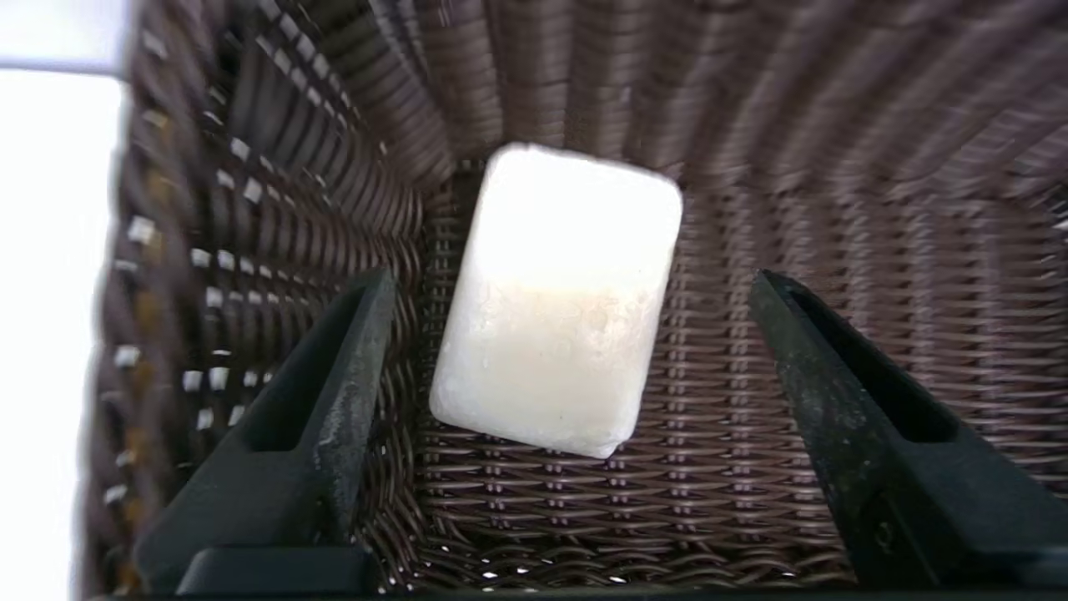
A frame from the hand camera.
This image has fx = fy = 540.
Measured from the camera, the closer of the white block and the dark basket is the white block.
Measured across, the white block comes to 60 millimetres.
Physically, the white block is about 86 millimetres in length.
